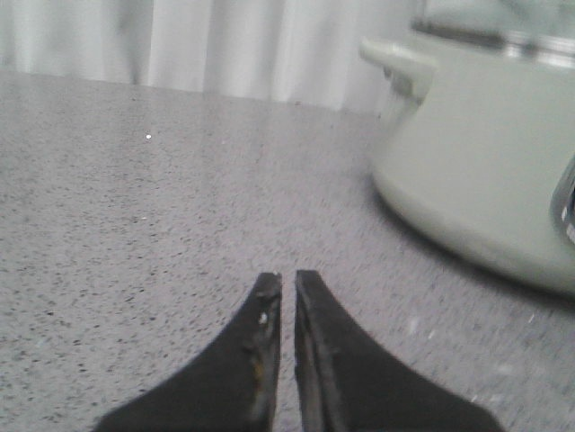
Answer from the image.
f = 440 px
From this vantage point, how far off is pixel (71, 405)?
[A] 8.6 centimeters
[B] 34.3 centimeters
[C] 17.2 centimeters
Answer: C
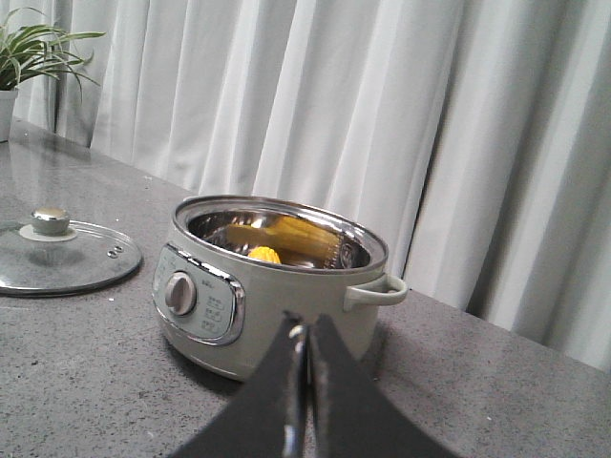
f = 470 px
From this vantage point, how far off is pixel (213, 42)?
[A] 489.5 centimeters
[B] 227.1 centimeters
[C] 105.3 centimeters
Answer: C
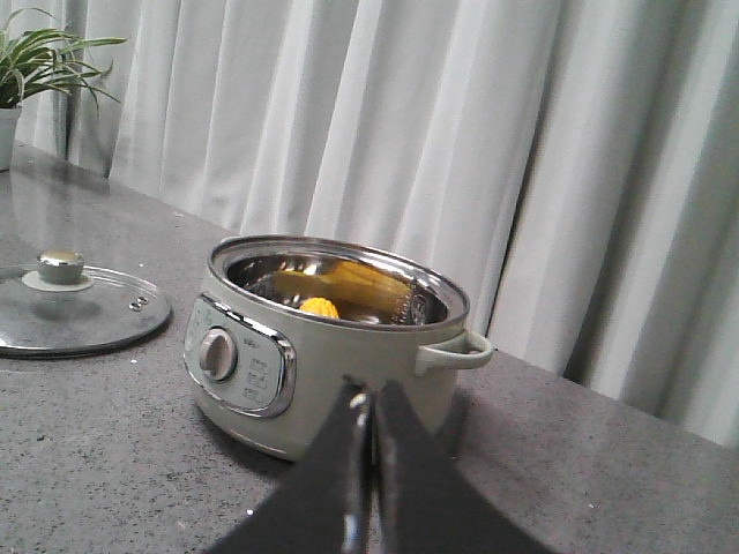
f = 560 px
From this vantage point, how far off is pixel (215, 359)?
[A] 85.4 centimeters
[B] 42.2 centimeters
Answer: B
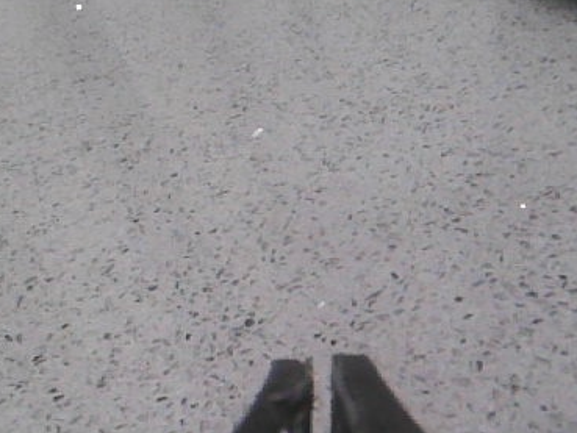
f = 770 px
From this vantage point, how far off is pixel (383, 360)?
[A] 17.4 centimeters
[B] 34.5 centimeters
Answer: A
